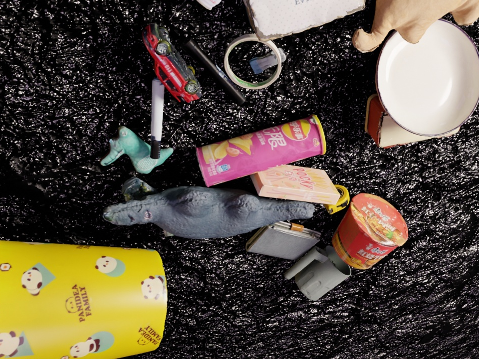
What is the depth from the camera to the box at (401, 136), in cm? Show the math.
Edges: (368, 98), (457, 132)
Real size across the line of sight ≈ 17.3 cm
Apparent size = √((457 - 368)² + (132 - 98)²) = 95 px
Focal length ≈ 460 px
Distance from the camera = focal length × real size / apparent size = 460 × 17.3 / 95 = 83.8 cm
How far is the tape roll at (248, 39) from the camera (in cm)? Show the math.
Edges: (223, 62), (282, 62)
Real size across the line of sight ≈ 8.8 cm
Apparent size = 282 - 223 = 59 px
Distance from the camera = focal length × real size / apparent size = 460 × 8.8 / 59 = 68.6 cm
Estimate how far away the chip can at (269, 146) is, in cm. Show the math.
Edges: (199, 167), (324, 132)
Real size across the line of sight ≈ 21.9 cm
Apparent size = √((324 - 199)² + (167 - 132)²) = 130 px
Distance from the camera = focal length × real size / apparent size = 460 × 21.9 / 130 = 77.5 cm
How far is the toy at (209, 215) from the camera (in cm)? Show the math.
Edges: (103, 211), (314, 211)
Real size across the line of sight ≈ 36.5 cm
Apparent size = 314 - 103 = 211 px
Distance from the camera = focal length × real size / apparent size = 460 × 36.5 / 211 = 79.6 cm
